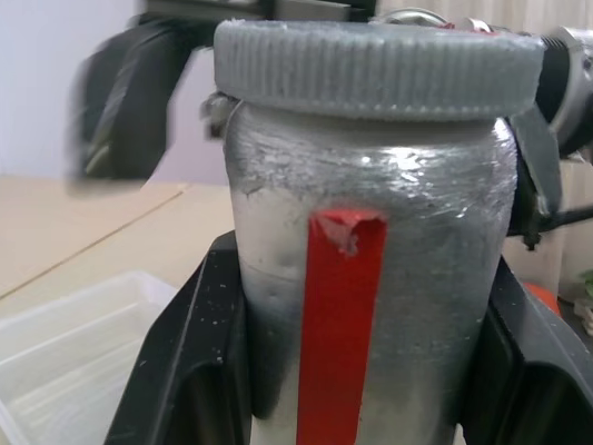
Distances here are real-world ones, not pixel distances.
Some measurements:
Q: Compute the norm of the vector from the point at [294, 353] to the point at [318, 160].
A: I'd say 0.029 meters.
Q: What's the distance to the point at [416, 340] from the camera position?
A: Roughly 0.062 meters.
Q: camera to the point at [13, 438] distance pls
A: 0.202 meters or so.
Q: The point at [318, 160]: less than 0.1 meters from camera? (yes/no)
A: yes
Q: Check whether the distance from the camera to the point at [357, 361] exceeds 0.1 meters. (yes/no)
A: no
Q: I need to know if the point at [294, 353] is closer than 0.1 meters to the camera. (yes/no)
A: yes
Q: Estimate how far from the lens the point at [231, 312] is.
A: It's about 0.066 meters away.
